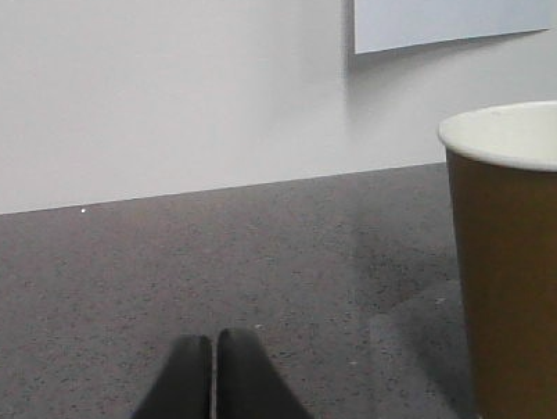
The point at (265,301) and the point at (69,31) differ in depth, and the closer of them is the point at (265,301).
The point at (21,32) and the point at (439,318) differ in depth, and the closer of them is the point at (439,318).
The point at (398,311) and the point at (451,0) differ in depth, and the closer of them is the point at (398,311).
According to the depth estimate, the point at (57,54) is 60.3cm from the camera.
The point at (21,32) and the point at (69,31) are 4.3cm apart.
